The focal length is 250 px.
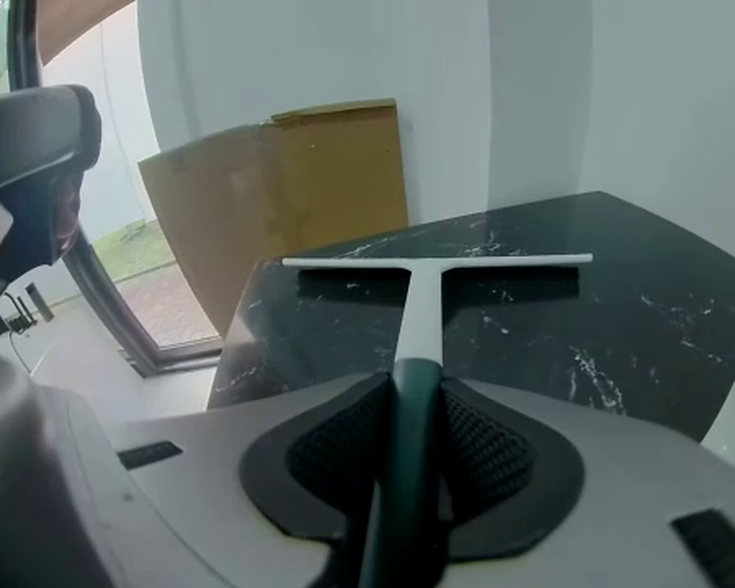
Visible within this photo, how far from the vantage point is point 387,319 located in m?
0.165

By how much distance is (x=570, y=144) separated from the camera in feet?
0.828

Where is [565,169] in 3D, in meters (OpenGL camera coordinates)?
(0.311, 0.195, -0.278)

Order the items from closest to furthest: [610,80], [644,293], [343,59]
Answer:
[644,293] < [610,80] < [343,59]

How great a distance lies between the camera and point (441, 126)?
0.354 m

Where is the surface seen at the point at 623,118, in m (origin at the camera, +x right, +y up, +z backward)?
(0.344, 0.237, -0.169)

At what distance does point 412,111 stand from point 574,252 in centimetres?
47.5

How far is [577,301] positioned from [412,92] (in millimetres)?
527

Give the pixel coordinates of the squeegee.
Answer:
[422, 285]

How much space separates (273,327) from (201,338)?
4.517ft

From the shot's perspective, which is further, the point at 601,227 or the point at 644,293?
the point at 601,227

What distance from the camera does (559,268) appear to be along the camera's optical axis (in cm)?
15.9

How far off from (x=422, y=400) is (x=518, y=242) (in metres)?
0.178

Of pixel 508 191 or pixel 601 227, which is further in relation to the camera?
pixel 508 191

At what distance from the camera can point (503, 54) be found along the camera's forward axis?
0.179 m

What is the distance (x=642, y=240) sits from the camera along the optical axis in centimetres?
15.2

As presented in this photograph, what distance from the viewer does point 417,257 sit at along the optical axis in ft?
0.700

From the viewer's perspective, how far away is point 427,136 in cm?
42.3
